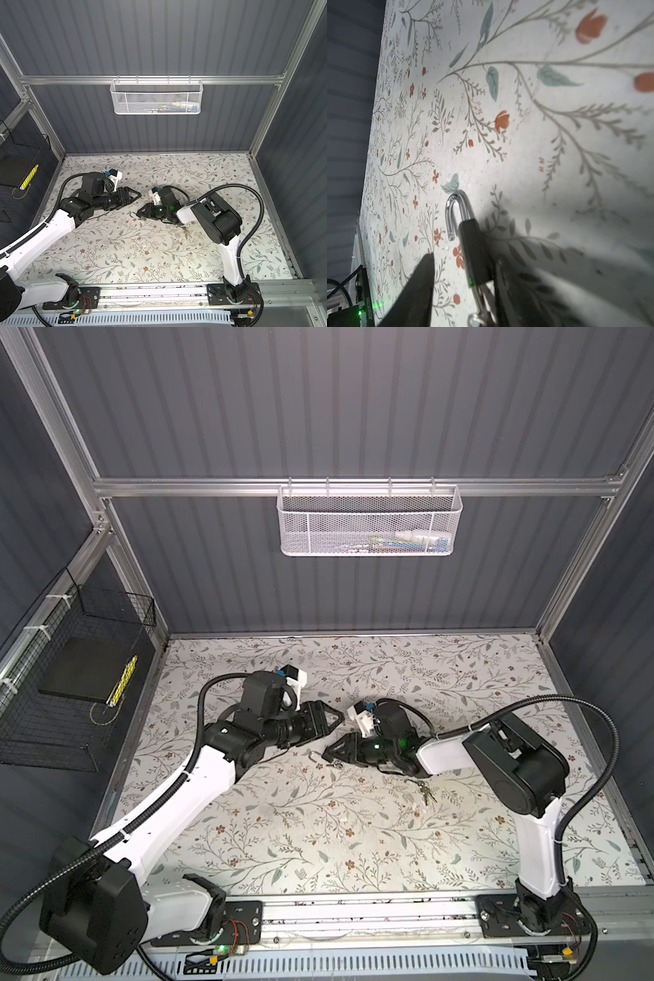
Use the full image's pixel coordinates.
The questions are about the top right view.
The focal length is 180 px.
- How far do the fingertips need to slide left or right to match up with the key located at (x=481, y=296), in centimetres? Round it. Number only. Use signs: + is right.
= 1
